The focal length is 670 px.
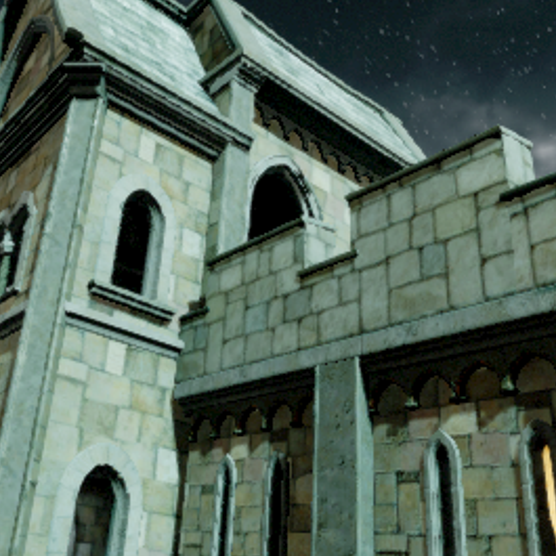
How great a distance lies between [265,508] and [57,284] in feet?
13.2

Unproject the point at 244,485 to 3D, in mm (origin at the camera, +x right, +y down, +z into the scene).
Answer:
(-469, 2652, 8608)

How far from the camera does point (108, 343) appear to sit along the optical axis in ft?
31.1

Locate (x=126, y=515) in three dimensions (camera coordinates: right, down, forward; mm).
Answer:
(-2078, 3212, 8914)

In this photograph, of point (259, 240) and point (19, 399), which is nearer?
point (19, 399)

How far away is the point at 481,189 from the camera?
7270 mm

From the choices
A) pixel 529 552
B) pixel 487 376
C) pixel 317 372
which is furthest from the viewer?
pixel 317 372

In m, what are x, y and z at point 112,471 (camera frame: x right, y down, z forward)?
(-2.31, 2.65, 9.02)

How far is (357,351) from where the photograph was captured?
25.2 feet

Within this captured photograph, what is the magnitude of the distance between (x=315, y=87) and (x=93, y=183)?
21.9ft

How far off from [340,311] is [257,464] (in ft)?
7.43

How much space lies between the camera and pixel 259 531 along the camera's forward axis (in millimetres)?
8170

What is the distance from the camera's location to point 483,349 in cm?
678

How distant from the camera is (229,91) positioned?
1251cm

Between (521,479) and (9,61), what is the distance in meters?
12.8

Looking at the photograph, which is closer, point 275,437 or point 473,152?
point 473,152

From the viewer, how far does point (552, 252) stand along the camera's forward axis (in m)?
6.48

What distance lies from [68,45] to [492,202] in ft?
22.2

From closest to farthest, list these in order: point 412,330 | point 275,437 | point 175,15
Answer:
point 412,330, point 275,437, point 175,15

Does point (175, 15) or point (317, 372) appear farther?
point (175, 15)

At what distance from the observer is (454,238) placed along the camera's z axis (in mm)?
7309

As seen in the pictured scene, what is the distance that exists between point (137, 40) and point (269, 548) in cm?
933

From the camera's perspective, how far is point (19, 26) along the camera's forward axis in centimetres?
1433
